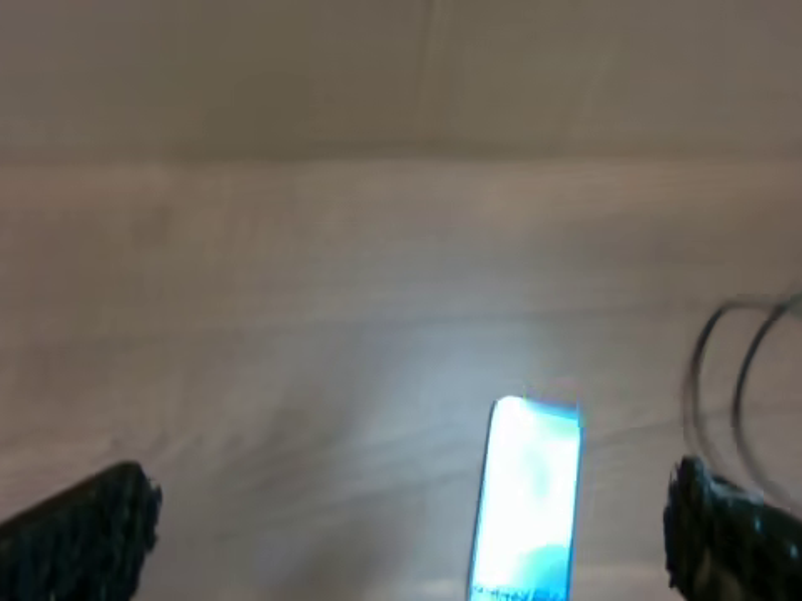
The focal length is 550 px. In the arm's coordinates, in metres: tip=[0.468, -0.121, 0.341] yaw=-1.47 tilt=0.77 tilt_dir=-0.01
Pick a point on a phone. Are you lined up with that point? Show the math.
Phone: at (532, 491)
Going straight down, the gripper lands at: (369, 476)
Gap right in the image: about 0.128 m
Gap up in the image: about -0.011 m
Image right, in the arm's axes = (cos(yaw), sin(yaw)) = (cos(-1.47), sin(-1.47)) = (0.101, -0.995)
Image up, in the arm's axes = (-sin(yaw), cos(yaw)) = (0.995, 0.101)
Move = gap right * image right + gap up * image up = 0.128 * (0.101, -0.995) + (-0.011) * (0.995, 0.101) = (0.002, -0.128) m
Target = tip + move = (0.468, -0.121) + (0.002, -0.128) = (0.470, -0.249) m
Distance to move = sqrt(0.002^2 + (-0.128)^2) = 0.128 m
Lined up (within 0.02 m)? 0.128 >= 0.02, so no
